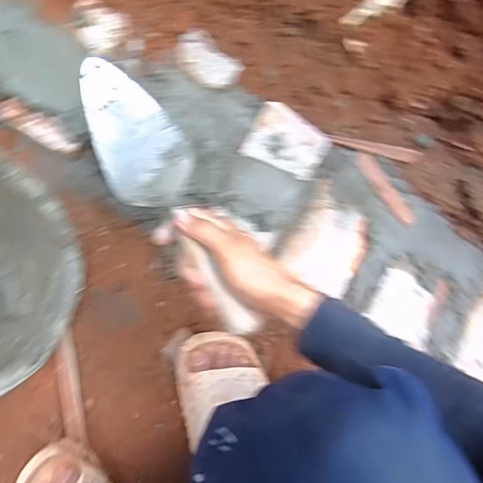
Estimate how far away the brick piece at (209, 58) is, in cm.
61.2
